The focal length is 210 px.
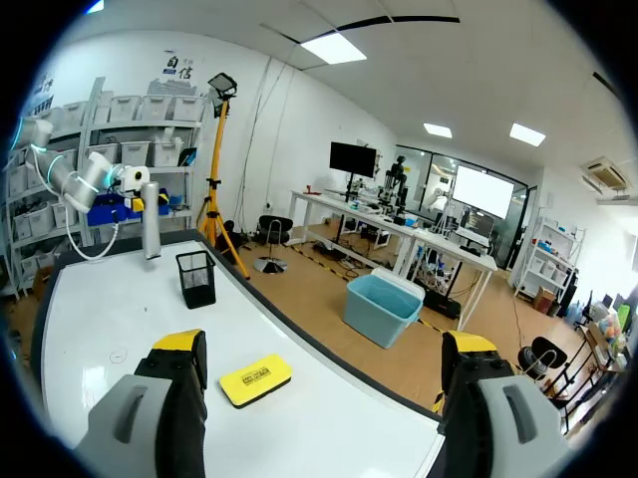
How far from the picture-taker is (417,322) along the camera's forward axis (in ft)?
5.63

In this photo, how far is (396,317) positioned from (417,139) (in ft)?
17.75

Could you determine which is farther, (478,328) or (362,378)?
(478,328)

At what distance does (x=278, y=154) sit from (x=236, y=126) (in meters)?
0.79

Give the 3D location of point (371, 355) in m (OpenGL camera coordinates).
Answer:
(0.330, -0.781, -1.304)

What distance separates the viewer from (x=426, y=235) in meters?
1.73

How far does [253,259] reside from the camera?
2.28 meters

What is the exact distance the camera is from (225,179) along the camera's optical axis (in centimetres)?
234.3

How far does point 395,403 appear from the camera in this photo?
258 millimetres

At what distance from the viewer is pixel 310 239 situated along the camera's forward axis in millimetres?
3219

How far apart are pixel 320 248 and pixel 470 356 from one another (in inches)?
114.00

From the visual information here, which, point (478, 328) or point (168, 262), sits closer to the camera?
point (168, 262)

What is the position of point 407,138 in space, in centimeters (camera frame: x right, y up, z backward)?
(234.5, 297.3, -509.5)

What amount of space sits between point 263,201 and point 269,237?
3.919 ft

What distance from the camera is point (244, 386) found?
0.752 feet

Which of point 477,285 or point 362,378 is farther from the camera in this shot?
point 477,285

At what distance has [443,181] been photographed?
4751 mm

